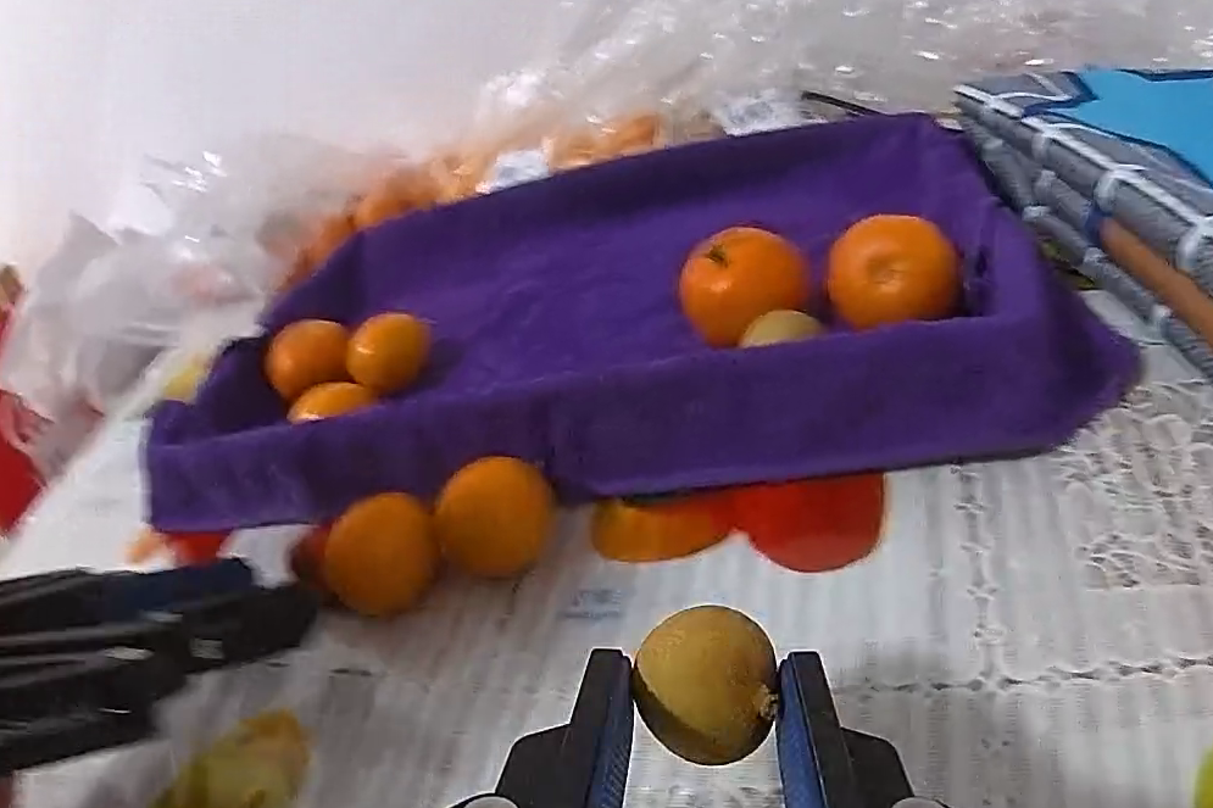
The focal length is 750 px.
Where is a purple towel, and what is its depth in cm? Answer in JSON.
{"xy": [594, 265], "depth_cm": 34.1}
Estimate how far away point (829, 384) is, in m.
0.189
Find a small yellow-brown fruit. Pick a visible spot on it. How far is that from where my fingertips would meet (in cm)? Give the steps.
Where the fingertips would meet: at (709, 692), depth ≈ 12.9 cm
Small yellow-brown fruit: at (706, 685), depth ≈ 11.2 cm
Forward = object depth - fingertip depth = 11.2 - 12.9 = -1.7 cm
Right of the fingertips ≈ -0.1 cm
Down from the fingertips ≈ -0.6 cm
Total distance = sqrt(forward^2 + right^2 + down^2) = sqrt((-1.7)^2 + (-0.1)^2 + (-0.6)^2) = 1.8 cm
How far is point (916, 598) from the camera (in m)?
0.168
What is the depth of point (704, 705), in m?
0.111
